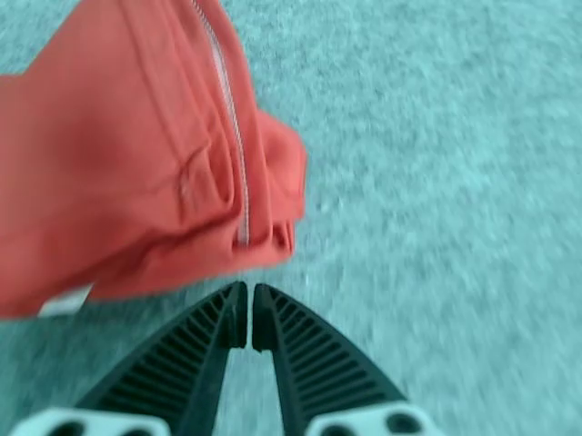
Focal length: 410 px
Input: Looking at this photo, what's the depth of the spot at pixel (189, 78)?
(A) 17.0 cm
(B) 9.1 cm
Output: A
Input: Looking at this photo, what's the depth of the spot at pixel (257, 35)?
(A) 24.0 cm
(B) 37.3 cm
Output: A
Input: Looking at this photo, what's the depth of the spot at pixel (557, 41)?
(A) 43.4 cm
(B) 22.2 cm
Output: B
Input: Looking at this photo, what's the depth of the spot at pixel (93, 228)?
(A) 10.5 cm
(B) 16.7 cm
Output: B
Input: Looking at this photo, what's the depth of the spot at pixel (135, 168)?
(A) 16.9 cm
(B) 8.9 cm
Output: A
Input: Looking at this photo, what's the depth of the spot at pixel (170, 149)?
(A) 16.9 cm
(B) 10.2 cm
(C) 28.1 cm
Output: A
Input: Distance of the spot at pixel (378, 377) from the lens?
(A) 3.7 cm
(B) 2.5 cm
(C) 5.7 cm
(D) 8.6 cm
Output: D
